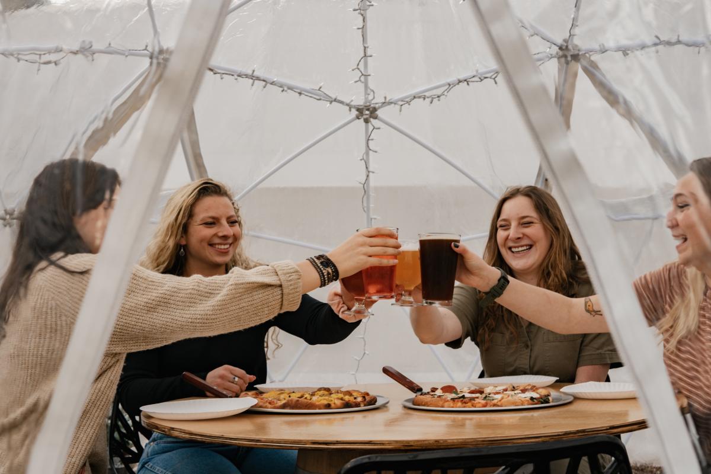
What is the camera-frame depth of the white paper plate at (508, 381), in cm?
313.1
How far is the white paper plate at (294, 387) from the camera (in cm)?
317.0
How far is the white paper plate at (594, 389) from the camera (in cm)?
272.3
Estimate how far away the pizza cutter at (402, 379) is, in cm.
295.1
